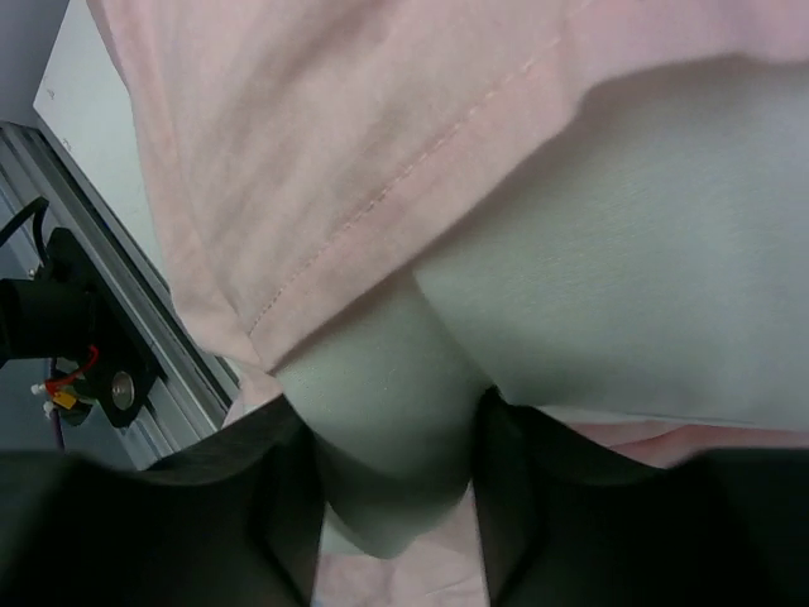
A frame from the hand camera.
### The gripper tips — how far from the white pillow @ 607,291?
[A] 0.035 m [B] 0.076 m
B

